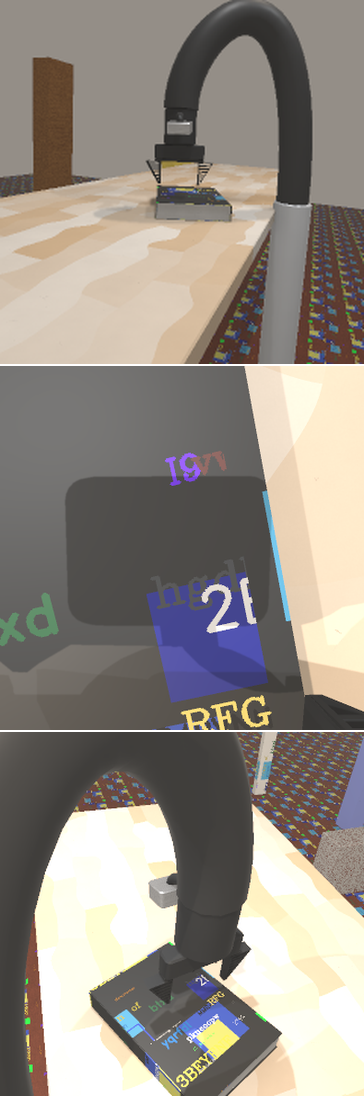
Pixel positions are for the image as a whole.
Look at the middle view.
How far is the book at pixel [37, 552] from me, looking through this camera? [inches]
5.2

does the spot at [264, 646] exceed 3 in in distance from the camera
yes

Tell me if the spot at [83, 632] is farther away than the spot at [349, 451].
no

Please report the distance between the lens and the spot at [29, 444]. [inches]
5.0

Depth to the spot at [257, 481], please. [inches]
5.4

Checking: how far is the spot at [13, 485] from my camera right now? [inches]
5.0

